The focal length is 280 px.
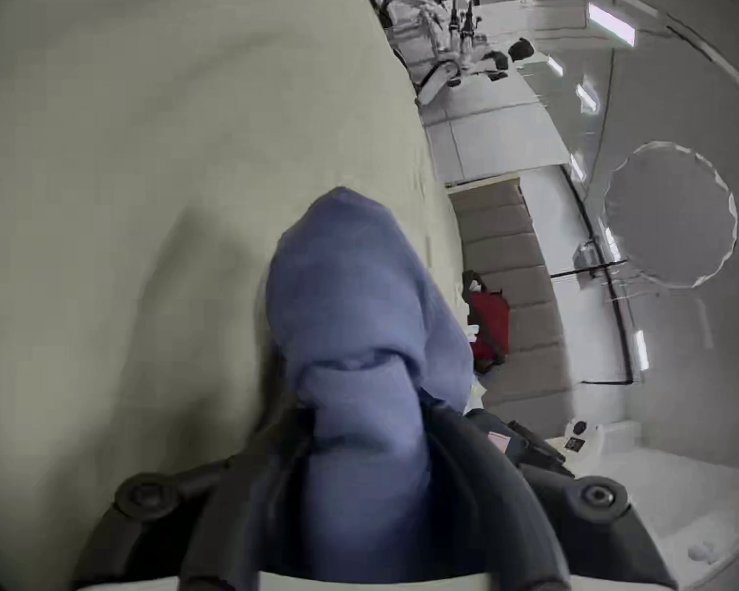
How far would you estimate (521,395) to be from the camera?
0.82 metres

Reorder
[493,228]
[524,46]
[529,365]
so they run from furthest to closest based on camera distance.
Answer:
[524,46] → [493,228] → [529,365]

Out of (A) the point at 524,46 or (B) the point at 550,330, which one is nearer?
(B) the point at 550,330

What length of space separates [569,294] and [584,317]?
712mm

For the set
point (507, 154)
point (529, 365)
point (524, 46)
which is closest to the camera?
point (529, 365)

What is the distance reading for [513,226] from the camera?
1044mm

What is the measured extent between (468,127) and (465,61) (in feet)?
3.95

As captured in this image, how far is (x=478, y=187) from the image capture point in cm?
121.2

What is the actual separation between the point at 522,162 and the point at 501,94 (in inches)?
46.51

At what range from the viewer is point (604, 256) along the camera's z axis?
5238 mm

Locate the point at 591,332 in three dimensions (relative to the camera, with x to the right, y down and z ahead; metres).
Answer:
(5.512, 1.061, 5.441)

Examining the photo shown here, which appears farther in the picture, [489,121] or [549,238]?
[549,238]

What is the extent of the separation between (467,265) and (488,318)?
0.30 meters

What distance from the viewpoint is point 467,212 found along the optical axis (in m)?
1.18

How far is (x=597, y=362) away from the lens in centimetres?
525.9

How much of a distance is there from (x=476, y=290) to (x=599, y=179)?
7723 millimetres

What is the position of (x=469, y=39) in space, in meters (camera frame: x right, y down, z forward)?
(0.759, -1.927, 1.397)

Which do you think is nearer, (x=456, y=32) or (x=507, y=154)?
(x=456, y=32)

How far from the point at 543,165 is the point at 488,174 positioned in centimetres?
61.2

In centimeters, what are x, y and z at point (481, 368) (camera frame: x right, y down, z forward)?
(38.4, 25.8, 89.1)

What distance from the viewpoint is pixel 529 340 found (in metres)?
0.87

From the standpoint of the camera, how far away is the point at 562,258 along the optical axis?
5763mm

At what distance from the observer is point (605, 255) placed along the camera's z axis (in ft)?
17.07
